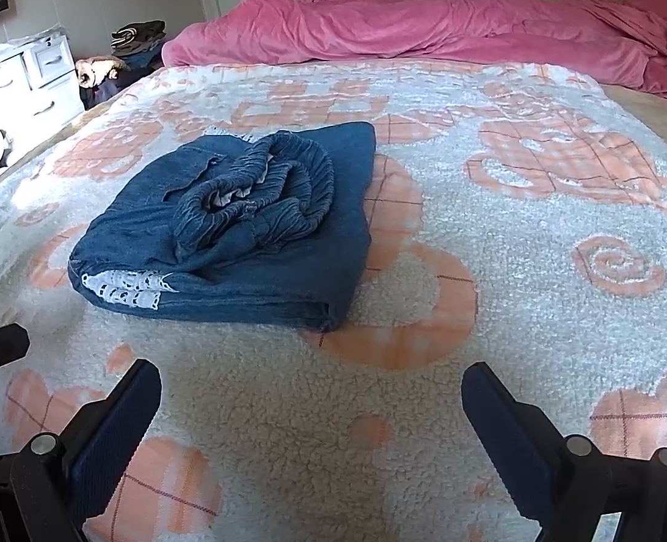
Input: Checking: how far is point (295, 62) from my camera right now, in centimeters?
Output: Approximately 76.8 cm.
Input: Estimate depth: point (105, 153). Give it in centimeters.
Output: Approximately 45.0 cm.
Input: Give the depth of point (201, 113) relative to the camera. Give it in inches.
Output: Approximately 20.1 in.
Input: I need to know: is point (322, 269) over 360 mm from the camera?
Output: No.
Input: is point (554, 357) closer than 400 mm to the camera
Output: Yes.
